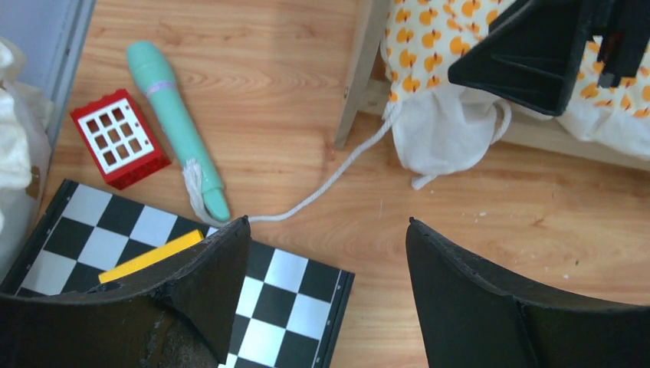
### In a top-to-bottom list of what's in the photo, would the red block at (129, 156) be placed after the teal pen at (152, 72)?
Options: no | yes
yes

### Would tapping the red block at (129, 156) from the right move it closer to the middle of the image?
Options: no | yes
no

